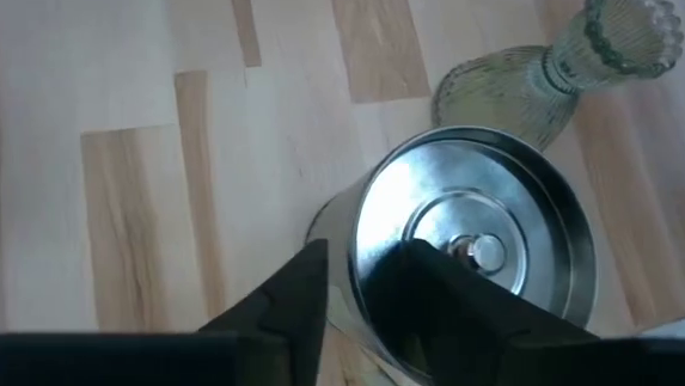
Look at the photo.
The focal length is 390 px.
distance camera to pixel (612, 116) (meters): 0.23
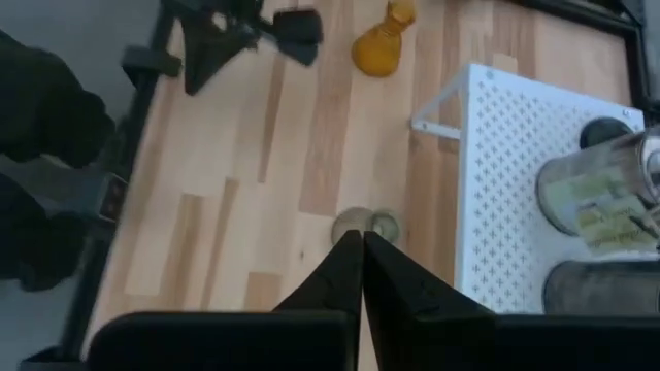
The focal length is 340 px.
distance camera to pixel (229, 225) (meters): 0.37
